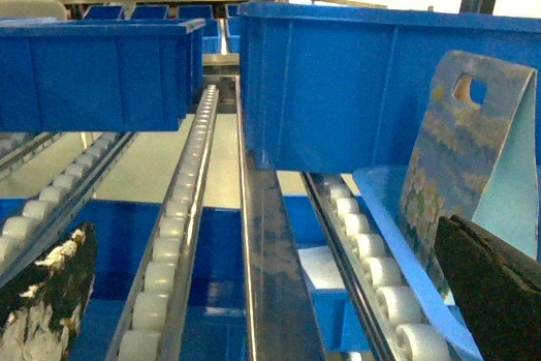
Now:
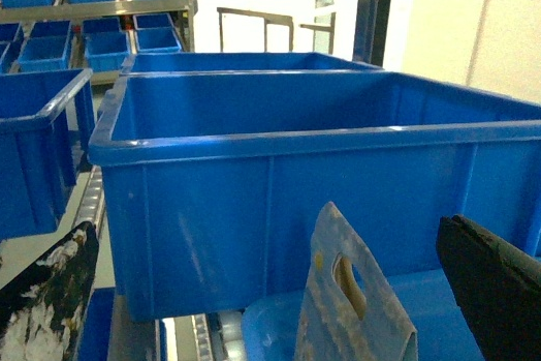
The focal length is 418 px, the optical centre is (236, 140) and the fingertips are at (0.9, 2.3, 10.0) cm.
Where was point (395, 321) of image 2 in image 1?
[517, 77]
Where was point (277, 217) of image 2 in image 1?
[393, 87]
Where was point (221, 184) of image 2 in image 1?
[350, 48]
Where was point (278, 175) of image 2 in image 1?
[400, 45]
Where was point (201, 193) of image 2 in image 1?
[332, 54]
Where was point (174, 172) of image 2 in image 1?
[313, 32]
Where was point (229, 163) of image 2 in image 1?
[359, 30]
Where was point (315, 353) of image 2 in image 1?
[427, 171]
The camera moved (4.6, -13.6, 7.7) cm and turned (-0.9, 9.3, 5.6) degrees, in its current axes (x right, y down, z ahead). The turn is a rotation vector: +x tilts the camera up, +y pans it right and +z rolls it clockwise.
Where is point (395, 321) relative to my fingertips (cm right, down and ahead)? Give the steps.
In image 1: (517, 77)
Lens distortion: small
Corrected for the turn = (517, 77) rotated by (0.9, -9.3, -5.6) degrees = (421, 54)
Parallax in y = 54 - 321 = -267 px
Pixels from centre = 54 - 140 = -86 px
Depth = (focal length · move down - pixels from centre · move ahead) / parallax = (418 · (-13.6) - (-86) · 7.7) / (-267) = (-5684.8 - (-662.2)) / (-267) = -5022.6 / (-267) = 18.8 cm
Right of the camera ≈ 7.2 cm
Down from the camera ≈ 8.3 cm
From the fingertips = (right, down, depth) - fingertips = (7.2, 8.3, 18.8) - (0.9, 2.3, 10.0) = (6.3, 6.0, 8.8) cm
Would the fingertips close on that exact spot? no
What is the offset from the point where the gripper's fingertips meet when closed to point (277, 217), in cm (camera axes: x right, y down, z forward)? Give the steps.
In image 1: (393, 87)
Lens distortion: small
Corrected for the turn = (393, 87) rotated by (0.9, -9.3, -5.6) degrees = (314, 72)
Parallax in y = 72 - 217 = -145 px
Pixels from centre = 72 - 140 = -68 px
Depth = (focal length · move down - pixels from centre · move ahead) / parallax = (418 · (-13.6) - (-68) · 7.7) / (-145) = (-5684.8 - (-523.6)) / (-145) = -5161.2 / (-145) = 35.6 cm
Right of the camera = (x - centre x) · depth / focal length = (277 - 236) · 35.6 / 418 = 3.5 cm
Down from the camera = (y - centre y) · depth / focal length = (217 - 140) · 35.6 / 418 = 6.6 cm
From the fingertips = (right, down, depth) - fingertips = (3.5, 6.6, 35.6) - (0.9, 2.3, 10.0) = (2.6, 4.3, 25.6) cm
Would the fingertips close on that exact spot? no
